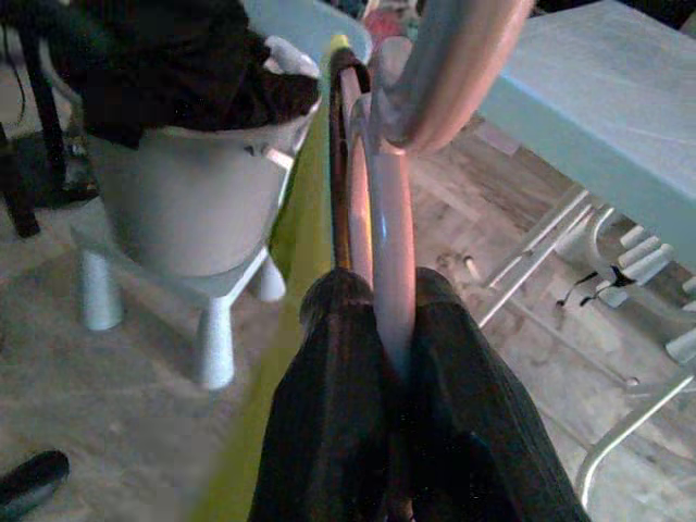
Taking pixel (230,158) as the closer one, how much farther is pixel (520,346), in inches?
About 25.4 inches

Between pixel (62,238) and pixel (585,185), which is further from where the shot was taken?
Pixel (62,238)

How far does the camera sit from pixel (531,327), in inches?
About 48.0 inches

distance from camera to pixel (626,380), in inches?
About 46.6 inches

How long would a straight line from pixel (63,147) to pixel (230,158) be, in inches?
About 31.2 inches

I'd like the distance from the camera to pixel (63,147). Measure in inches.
About 41.9 inches

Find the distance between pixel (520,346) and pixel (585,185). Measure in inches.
About 34.1 inches

